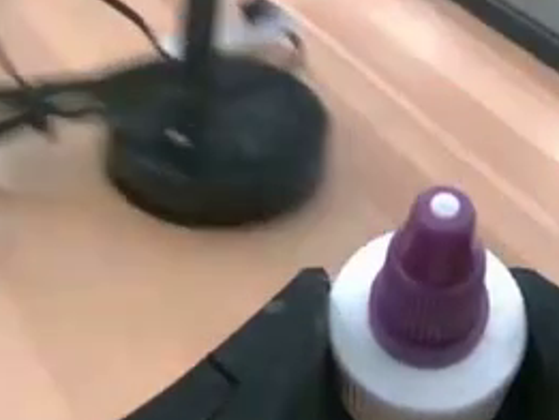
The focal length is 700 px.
If I'm looking through this camera, how far away is the purple-capped bottle at 425,316? Give it in centimetres. Round it. Format: JSON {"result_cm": 8}
Tell me the distance from the viewpoint to the point at 315,217. Give it in centimetres. Round it. Format: JSON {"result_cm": 38}
From where this photo was taken, how far away is the point at 247,5? Give it in centimetres. Round it. Format: JSON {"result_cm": 50}
For this image, determine the depth of the point at 93,213. Give it in centimetres. Round it. Format: JSON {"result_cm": 36}
In this photo, does the point at 264,176 lie less than 50 centimetres from the point the shot was taken from? Format: JSON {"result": true}
Which is the closer of the two, the point at 470,256 or the point at 9,228? Format: JSON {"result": "point at 470,256"}
